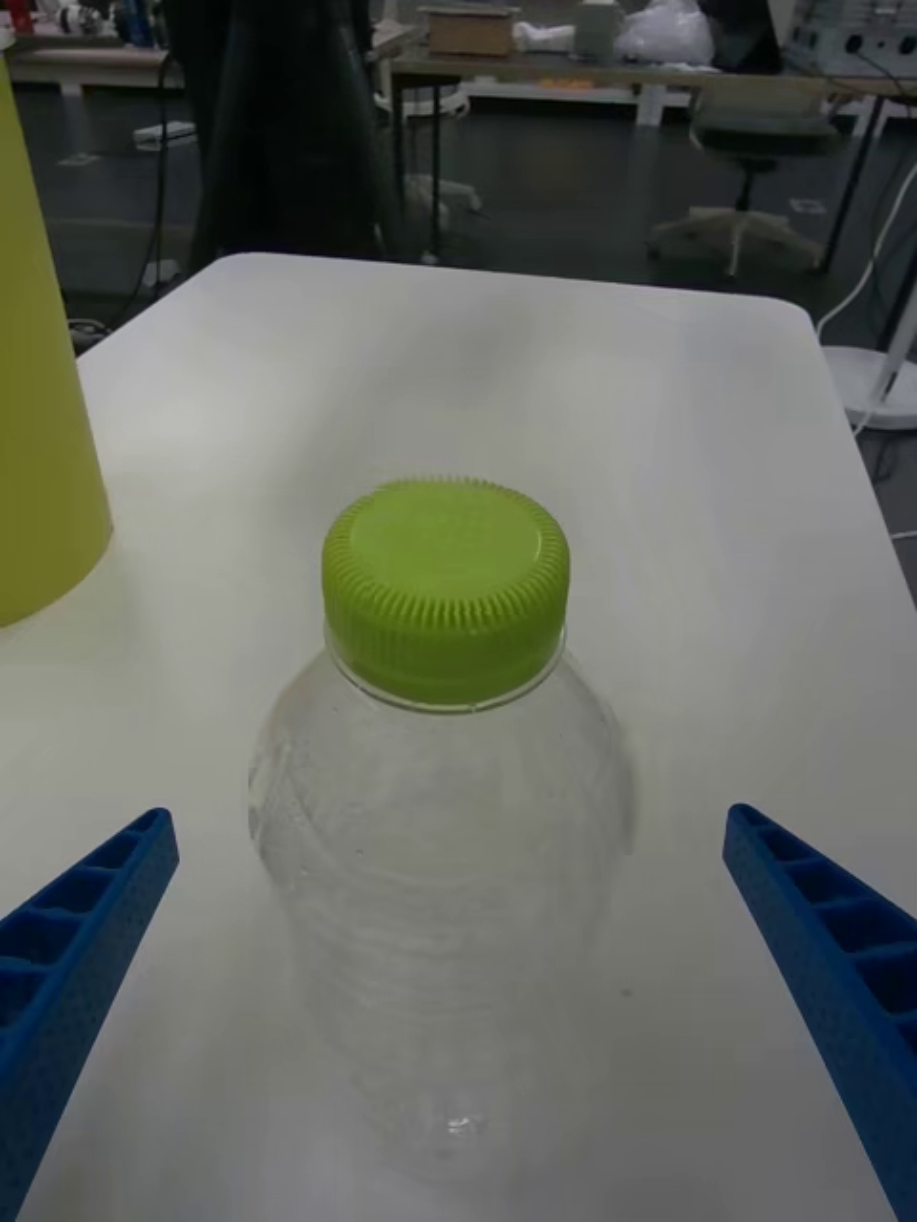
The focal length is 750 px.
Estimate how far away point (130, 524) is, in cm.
44.1
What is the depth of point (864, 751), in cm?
32.4
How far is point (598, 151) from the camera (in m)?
4.686
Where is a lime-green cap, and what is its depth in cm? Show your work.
Position in the image: (446, 587)
Endpoints: (323, 593), (568, 593)
Span in the image = 568 - 323 = 245 px
Actual span: about 2.9 cm
Depth = focal length * actual span / span in the image = 750 * 2.9 / 245 = 8.9 cm
